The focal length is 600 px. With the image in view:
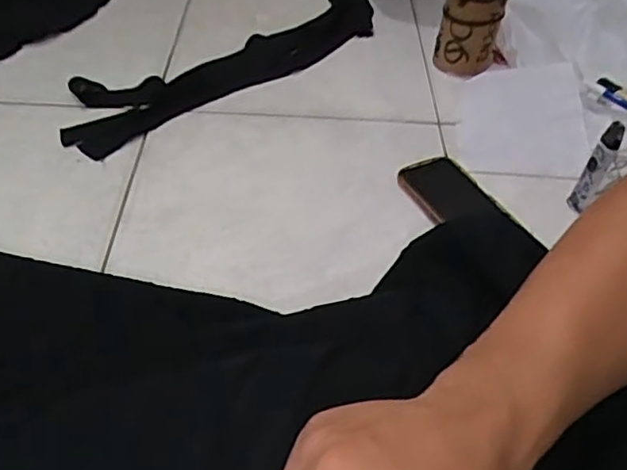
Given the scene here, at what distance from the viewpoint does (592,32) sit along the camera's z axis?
0.93 metres

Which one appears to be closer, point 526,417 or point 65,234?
point 526,417

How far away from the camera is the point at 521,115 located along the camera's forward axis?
866 millimetres

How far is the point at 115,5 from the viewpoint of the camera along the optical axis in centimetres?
105.8

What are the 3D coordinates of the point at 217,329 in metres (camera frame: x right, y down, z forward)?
(-0.095, 0.093, 0.584)

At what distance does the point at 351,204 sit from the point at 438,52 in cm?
34.5

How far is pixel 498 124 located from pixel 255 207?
0.37 meters

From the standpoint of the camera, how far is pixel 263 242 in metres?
0.67

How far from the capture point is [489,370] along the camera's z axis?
30.4 centimetres

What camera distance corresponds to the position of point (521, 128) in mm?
850

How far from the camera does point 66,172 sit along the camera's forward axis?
2.427ft

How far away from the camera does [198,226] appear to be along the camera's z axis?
2.263 ft

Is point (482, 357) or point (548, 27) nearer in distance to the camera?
point (482, 357)

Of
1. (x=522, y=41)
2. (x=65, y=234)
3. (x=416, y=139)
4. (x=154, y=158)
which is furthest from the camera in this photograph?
(x=522, y=41)

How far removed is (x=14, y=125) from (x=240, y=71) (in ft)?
1.09

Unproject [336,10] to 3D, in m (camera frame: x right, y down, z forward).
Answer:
(0.037, -0.376, 1.040)

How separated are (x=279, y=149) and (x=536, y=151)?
12.98 inches

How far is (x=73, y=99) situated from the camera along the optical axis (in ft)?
2.79

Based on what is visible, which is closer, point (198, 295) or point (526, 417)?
point (526, 417)

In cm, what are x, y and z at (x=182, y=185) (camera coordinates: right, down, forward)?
(-16.3, -6.2, 73.7)

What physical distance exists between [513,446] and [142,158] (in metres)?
0.58

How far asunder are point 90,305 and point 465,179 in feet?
1.53

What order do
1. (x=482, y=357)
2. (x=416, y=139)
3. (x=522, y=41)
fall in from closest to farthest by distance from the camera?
(x=482, y=357) → (x=416, y=139) → (x=522, y=41)
